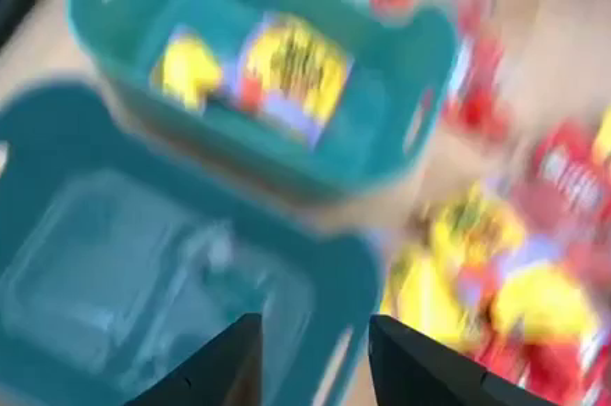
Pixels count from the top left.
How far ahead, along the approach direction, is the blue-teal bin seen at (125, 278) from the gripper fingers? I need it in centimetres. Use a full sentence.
The along-axis distance from the fingertips to the blue-teal bin seen at (125, 278) works out to 15.6 cm.
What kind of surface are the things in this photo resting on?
A light tan, wood-like surface
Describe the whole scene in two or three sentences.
Two teal bins sit on a light tan surface, one with a yellow and purple package inside it. To the right is a pile of red and yellow packages, some with purple on them. The dark tips of a gripper show at the bottom, and the picture is blurred.
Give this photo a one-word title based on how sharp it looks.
Blurry
